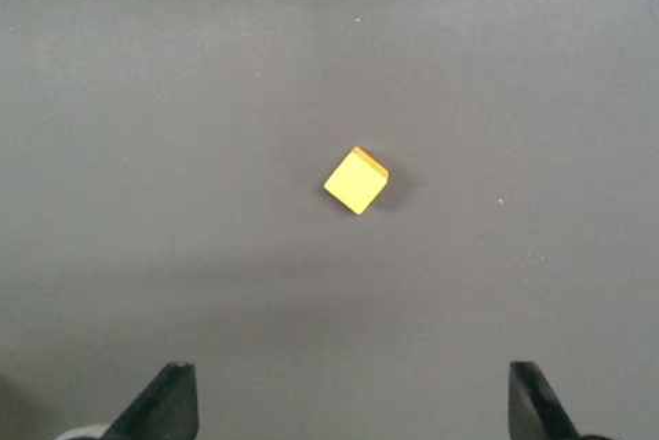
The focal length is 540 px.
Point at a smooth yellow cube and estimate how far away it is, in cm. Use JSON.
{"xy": [360, 177], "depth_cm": 57.0}
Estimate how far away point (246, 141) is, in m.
0.62
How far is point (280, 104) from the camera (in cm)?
60.6
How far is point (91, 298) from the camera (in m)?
0.67
